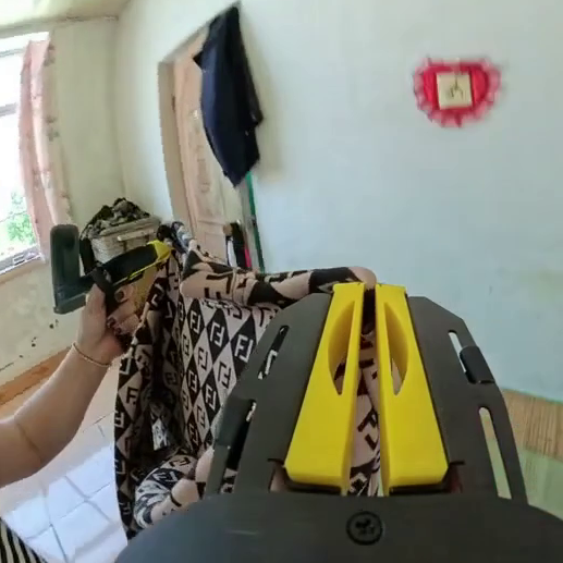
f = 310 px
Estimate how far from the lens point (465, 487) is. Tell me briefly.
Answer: About 0.046 m.
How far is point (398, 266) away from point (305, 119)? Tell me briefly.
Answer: My estimate is 0.771 m.
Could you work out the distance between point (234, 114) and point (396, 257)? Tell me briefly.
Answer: It comes to 1.043 m.
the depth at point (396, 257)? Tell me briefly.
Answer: It's roughly 1.173 m from the lens.
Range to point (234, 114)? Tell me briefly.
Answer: About 1.411 m.
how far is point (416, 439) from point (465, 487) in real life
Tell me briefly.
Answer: 0.016 m or so.
